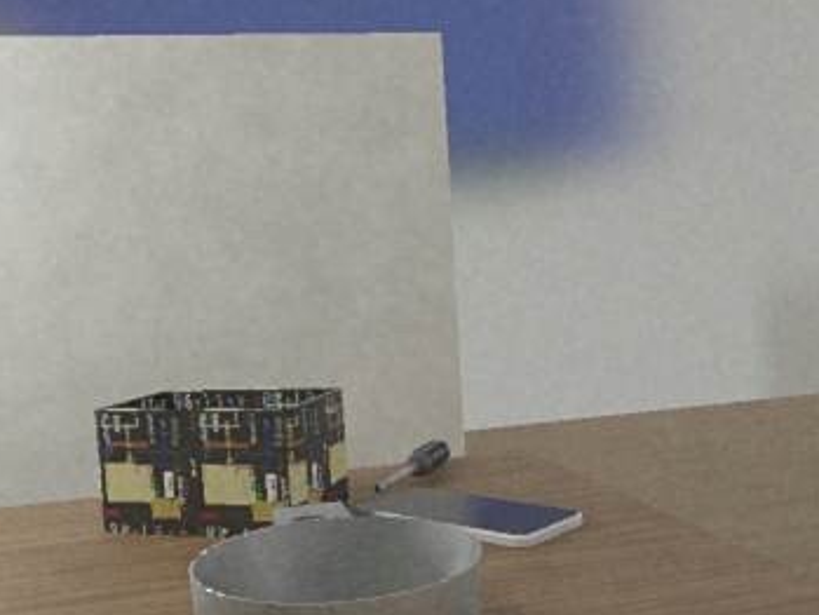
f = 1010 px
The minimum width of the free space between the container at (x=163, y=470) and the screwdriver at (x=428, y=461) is 0.018m.
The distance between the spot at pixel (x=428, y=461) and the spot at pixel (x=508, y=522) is 0.182m.
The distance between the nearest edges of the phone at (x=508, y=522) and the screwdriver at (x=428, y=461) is 0.010m.
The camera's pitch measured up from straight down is 87 deg.
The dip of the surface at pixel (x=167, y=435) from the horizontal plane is 90 deg.
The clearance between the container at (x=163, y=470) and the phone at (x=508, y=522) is 0.018m.
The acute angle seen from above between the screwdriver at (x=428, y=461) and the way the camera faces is 21 deg.
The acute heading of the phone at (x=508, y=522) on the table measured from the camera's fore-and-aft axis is 48 deg.
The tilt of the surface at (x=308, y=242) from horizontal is 90 deg.
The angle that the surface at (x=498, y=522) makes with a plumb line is 88 deg.
